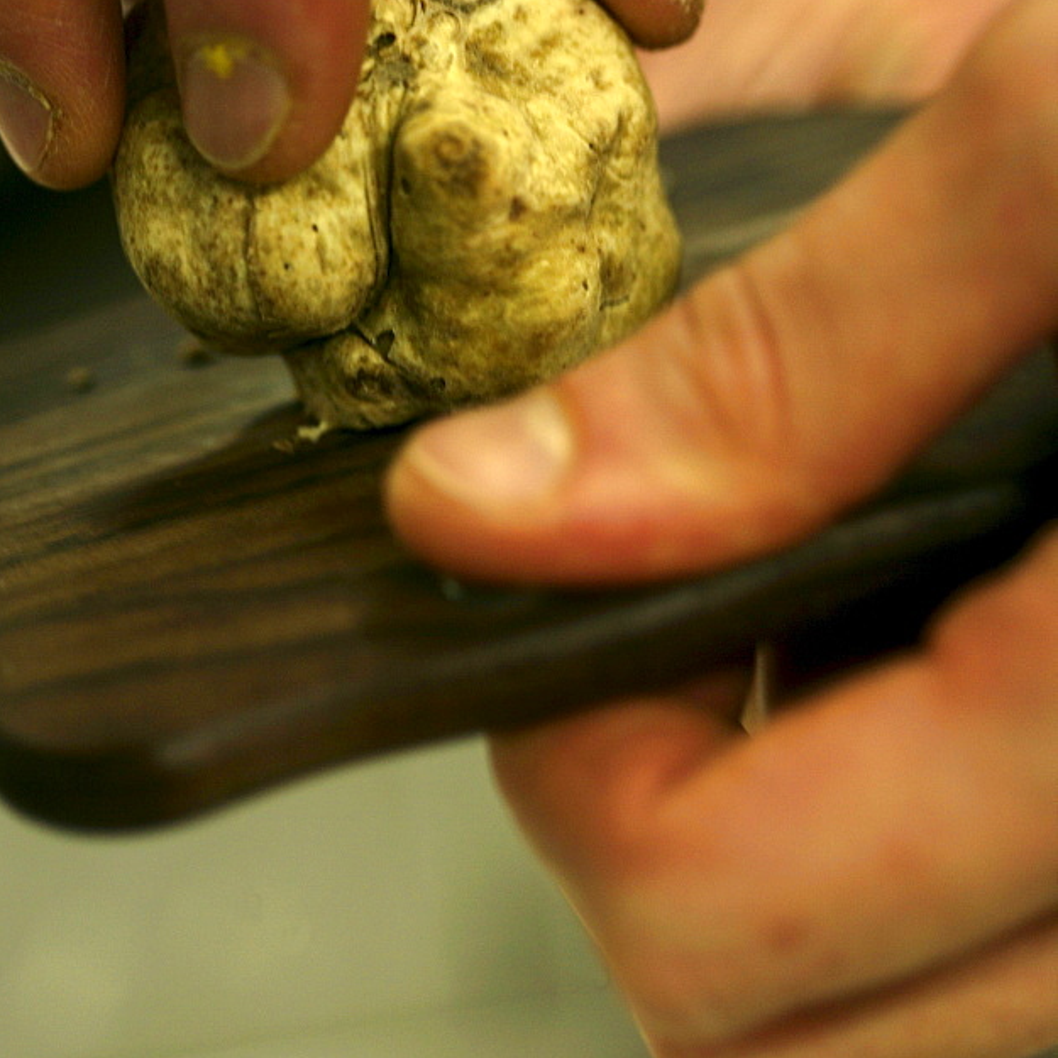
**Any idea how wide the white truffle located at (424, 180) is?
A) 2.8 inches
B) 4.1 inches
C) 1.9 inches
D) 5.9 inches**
C

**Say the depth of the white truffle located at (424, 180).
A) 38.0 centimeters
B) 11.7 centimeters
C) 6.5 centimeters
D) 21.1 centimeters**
D

